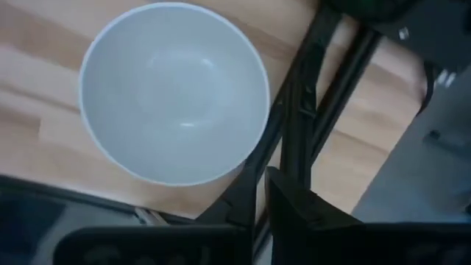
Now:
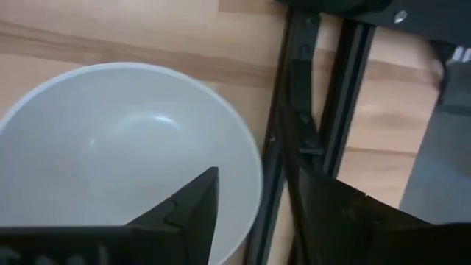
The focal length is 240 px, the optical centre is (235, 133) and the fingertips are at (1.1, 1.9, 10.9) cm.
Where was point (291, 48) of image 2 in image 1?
[313, 35]
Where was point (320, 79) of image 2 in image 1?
[329, 68]
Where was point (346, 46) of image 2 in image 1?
[356, 46]
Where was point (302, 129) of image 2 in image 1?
[305, 96]
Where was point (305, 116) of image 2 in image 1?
[310, 88]
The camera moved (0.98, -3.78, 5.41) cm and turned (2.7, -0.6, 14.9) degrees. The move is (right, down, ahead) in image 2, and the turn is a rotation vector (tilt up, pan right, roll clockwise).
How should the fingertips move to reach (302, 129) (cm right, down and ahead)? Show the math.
Same point in image 1: (305, 96)
Lens distortion: small
With the camera's turn undone = (305, 96) rotated by (-2.7, 0.6, -14.9) degrees = (297, 90)
Shift in y = 90 - 129 = -39 px
Pixels from centre = 90 - 133 = -43 px
Depth = (focal length * move down - pixels from centre * move ahead) / shift = (240 * (-3.78) - (-43) * 5.41) / (-39) = (-907.2 - (-232.63)) / (-39) = -674.57 / (-39) = 17.3 cm
Right of the camera = (x - centre x) * depth / focal length = (302 - 235) * 17.3 / 240 = 4.8 cm
Down from the camera = (y - centre y) * depth / focal length = (129 - 133) * 17.3 / 240 = -0.3 cm
Offset = (right, down, depth) - fingertips = (4.8, -0.3, 17.3) - (1.1, 1.9, 10.9) = (3.7, -2.2, 6.4) cm
Between the fingers? no
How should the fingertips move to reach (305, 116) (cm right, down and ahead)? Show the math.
Same point in image 1: (310, 88)
Lens distortion: small
With the camera's turn undone = (310, 88) rotated by (-2.7, 0.6, -14.9) degrees = (299, 81)
Shift in y = 81 - 116 = -35 px
Pixels from centre = 81 - 133 = -52 px
Depth = (focal length * move down - pixels from centre * move ahead) / shift = (240 * (-3.78) - (-52) * 5.41) / (-35) = (-907.2 - (-281.32)) / (-35) = -625.88 / (-35) = 17.9 cm
Right of the camera = (x - centre x) * depth / focal length = (305 - 235) * 17.9 / 240 = 5.2 cm
Down from the camera = (y - centre y) * depth / focal length = (116 - 133) * 17.9 / 240 = -1.3 cm
Offset = (right, down, depth) - fingertips = (5.2, -1.3, 17.9) - (1.1, 1.9, 10.9) = (4.1, -3.2, 7.0) cm
Between the fingers? no
